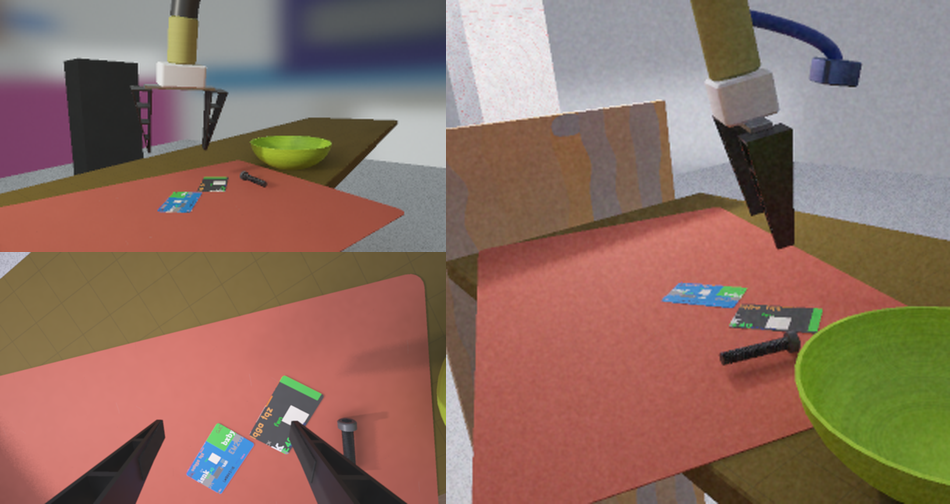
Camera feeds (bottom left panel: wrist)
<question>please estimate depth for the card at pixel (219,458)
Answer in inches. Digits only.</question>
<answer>9.3</answer>
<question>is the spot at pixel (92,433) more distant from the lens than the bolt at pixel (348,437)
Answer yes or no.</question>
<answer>Yes.</answer>
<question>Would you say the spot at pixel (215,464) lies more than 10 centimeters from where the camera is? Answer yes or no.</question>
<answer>Yes.</answer>
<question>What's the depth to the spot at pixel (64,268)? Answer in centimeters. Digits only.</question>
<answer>21.2</answer>
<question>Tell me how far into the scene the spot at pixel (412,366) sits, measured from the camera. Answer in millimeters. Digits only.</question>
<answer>201</answer>
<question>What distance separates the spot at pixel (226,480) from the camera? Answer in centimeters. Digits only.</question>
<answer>23.9</answer>
